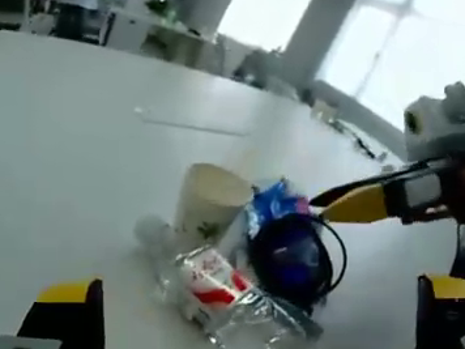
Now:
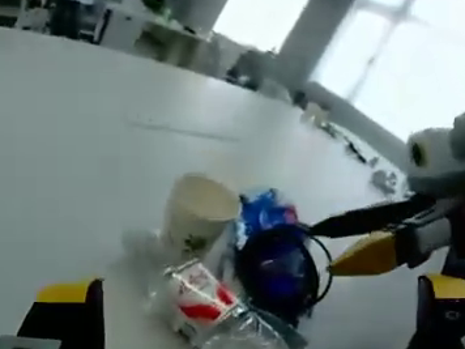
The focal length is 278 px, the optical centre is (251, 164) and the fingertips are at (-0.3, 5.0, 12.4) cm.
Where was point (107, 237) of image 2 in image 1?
[118, 229]
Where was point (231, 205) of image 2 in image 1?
[243, 191]
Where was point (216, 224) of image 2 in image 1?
[228, 209]
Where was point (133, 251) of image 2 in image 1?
[145, 241]
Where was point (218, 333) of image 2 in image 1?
[233, 319]
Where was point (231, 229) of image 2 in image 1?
[244, 219]
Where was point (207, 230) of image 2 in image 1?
[219, 216]
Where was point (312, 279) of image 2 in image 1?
[326, 267]
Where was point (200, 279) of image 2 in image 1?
[213, 264]
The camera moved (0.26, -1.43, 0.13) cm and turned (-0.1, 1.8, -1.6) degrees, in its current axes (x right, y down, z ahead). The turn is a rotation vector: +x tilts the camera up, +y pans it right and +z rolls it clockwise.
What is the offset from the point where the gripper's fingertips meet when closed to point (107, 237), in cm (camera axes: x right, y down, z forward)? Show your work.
Match in image 1: (118, 229)
Lens distortion: too large to triangulate
Depth ≈ 25.1 cm
Right of the camera ≈ -14.8 cm
Down from the camera ≈ 7.5 cm
From the fingertips = (right, down, depth) - fingertips = (-14.8, 7.5, 25.1) - (-0.3, 5.0, 12.4) = (-14.5, 2.5, 12.7) cm
Between the fingers? no
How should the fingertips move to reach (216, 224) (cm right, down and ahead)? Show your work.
Match in image 1: (228, 209)
Lens distortion: small
With the camera's turn undone = (228, 209) rotated by (0.1, -1.8, 1.6) degrees = (218, 208)
Shift in y = 208 - 224 = -16 px
Pixels from centre = 208 - 164 = 44 px
Depth = (focal length · move down - pixels from centre · move ahead) / shift = (278 · (-1.43) - 44 · 0.13) / (-16) = (-397.54 - 5.72) / (-16) = -403.26 / (-16) = 25.2 cm
Right of the camera = (x - centre x) · depth / focal length = (216 - 251) · 25.2 / 278 = -3.2 cm
Down from the camera = (y - centre y) · depth / focal length = (224 - 164) · 25.2 / 278 = 5.4 cm
From the fingertips = (right, down, depth) - fingertips = (-3.2, 5.4, 25.2) - (-0.3, 5.0, 12.4) = (-2.9, 0.4, 12.8) cm
Between the fingers? no
